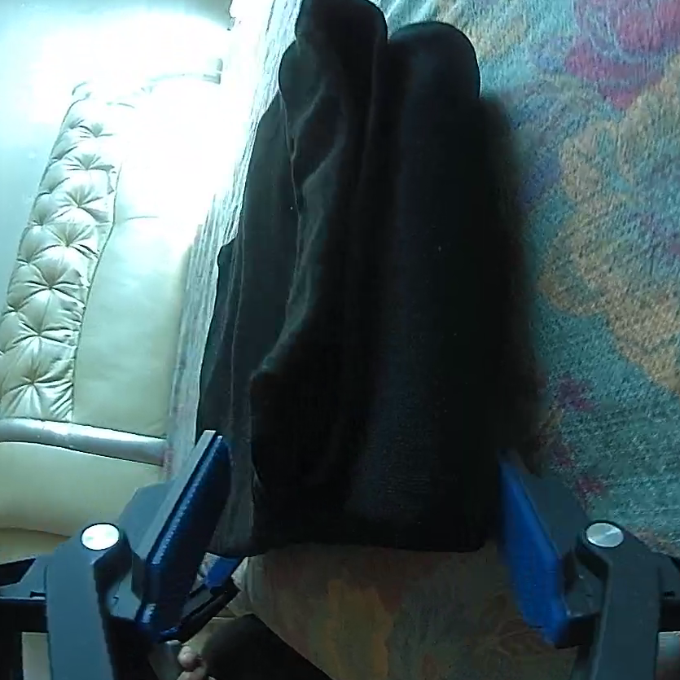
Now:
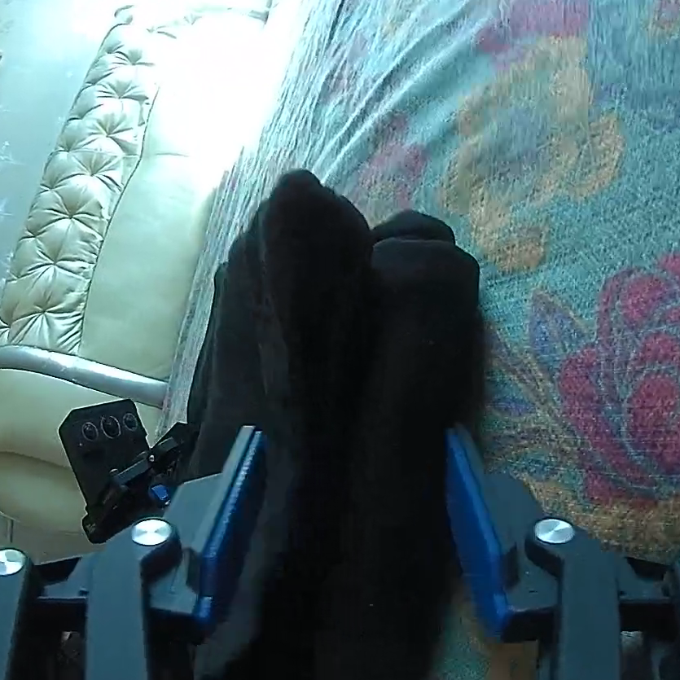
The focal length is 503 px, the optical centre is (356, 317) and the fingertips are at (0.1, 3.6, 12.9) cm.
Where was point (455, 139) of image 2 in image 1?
[440, 14]
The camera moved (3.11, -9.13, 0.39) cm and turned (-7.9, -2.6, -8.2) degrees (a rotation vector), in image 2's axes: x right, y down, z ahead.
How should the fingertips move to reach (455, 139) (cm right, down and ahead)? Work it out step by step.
In image 1: (440, 14)
Lens distortion: too large to triangulate
Depth ~ 17.0 cm
Right of the camera ~ 3.5 cm
Down from the camera ~ -6.4 cm
Offset = (right, down, depth) - fingertips = (3.5, -6.4, 17.0) - (0.1, 3.6, 12.9) = (3.4, -10.0, 4.1) cm
Between the fingers? no
